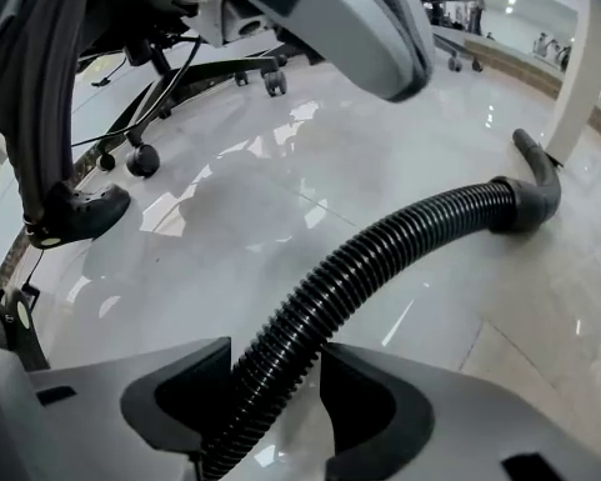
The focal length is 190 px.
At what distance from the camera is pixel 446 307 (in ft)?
0.416

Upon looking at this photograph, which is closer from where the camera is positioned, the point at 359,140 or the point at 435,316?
the point at 435,316

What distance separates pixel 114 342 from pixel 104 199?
0.833 ft

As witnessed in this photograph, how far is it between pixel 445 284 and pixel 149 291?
29.1 centimetres

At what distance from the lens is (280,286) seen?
15.5cm

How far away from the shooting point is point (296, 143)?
0.920 feet

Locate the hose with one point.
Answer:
[415,234]

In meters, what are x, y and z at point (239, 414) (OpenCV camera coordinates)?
(-0.028, 0.086, 0.069)

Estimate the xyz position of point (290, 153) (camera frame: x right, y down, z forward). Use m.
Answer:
(-0.013, -0.129, 0.266)

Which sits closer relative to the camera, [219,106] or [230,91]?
[219,106]

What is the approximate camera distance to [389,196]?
0.195 m

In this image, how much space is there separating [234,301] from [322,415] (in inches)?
4.41

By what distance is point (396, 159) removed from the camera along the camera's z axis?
23.0 cm

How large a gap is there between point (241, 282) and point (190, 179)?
0.223 metres

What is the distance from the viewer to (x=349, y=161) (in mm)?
237

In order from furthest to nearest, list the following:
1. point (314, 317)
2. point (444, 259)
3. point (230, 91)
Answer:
1. point (230, 91)
2. point (444, 259)
3. point (314, 317)

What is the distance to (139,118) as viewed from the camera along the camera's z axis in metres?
0.280

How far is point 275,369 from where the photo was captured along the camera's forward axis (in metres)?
0.076
